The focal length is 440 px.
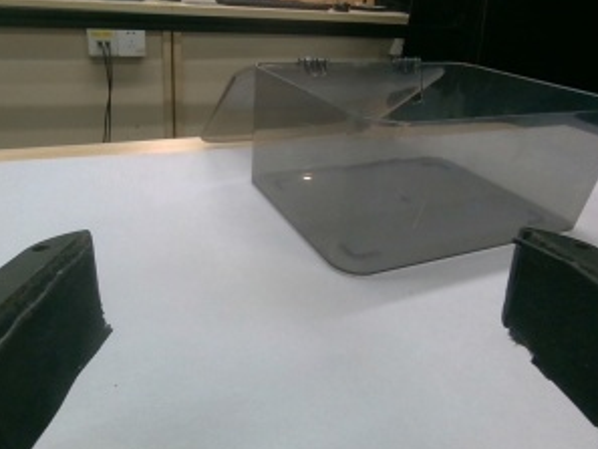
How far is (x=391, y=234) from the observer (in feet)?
0.871

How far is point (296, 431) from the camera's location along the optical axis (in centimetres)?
17.3

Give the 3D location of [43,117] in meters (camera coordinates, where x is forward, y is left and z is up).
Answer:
(1.268, 0.790, 0.330)

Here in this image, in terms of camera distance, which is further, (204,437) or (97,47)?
(97,47)

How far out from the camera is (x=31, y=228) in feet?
0.883

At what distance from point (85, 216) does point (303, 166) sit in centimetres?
15.4

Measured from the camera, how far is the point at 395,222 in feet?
0.862

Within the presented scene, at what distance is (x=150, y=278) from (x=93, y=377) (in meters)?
0.072

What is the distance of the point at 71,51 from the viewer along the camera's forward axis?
1219mm

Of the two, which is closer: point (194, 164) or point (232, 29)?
point (194, 164)

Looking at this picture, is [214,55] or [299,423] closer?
[299,423]

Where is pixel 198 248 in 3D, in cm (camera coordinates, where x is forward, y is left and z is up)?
(27.3, 6.4, -1.5)

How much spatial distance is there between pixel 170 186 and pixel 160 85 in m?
1.195

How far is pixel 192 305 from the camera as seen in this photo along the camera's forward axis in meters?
0.228

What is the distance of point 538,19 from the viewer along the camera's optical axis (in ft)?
4.139

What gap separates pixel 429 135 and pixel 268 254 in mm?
117

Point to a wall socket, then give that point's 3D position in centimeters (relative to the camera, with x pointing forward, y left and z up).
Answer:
(115,43), at (125.1, 55.0, 54.5)

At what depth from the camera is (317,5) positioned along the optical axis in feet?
5.523
